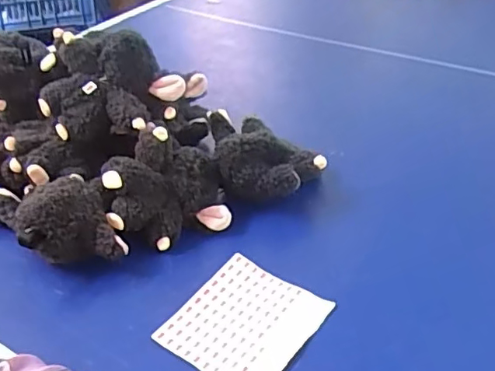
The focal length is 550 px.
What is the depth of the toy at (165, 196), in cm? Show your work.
Edges: (139, 133), (177, 238)
Physical span ≈ 10.8 cm
Apparent span = √((177 − 139)² + (238 − 133)²) = 112 px
Distance = focal length × physical span / apparent span = 550 × 10.8 / 112 = 53.0 cm
